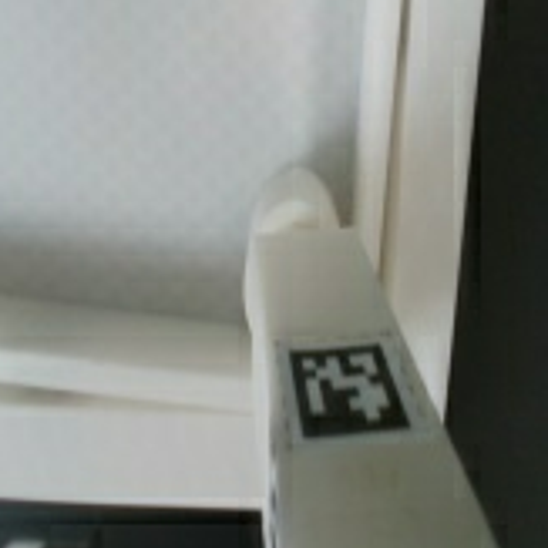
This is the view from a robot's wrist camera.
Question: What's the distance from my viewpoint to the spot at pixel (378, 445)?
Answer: 9.0 cm

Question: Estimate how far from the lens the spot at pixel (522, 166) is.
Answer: 18.8 cm

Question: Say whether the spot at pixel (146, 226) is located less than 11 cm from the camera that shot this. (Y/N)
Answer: N

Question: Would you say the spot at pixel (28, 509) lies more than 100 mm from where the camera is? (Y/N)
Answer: Y

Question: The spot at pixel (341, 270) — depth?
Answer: 13.4 cm

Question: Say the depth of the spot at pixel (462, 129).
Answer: 15.6 cm

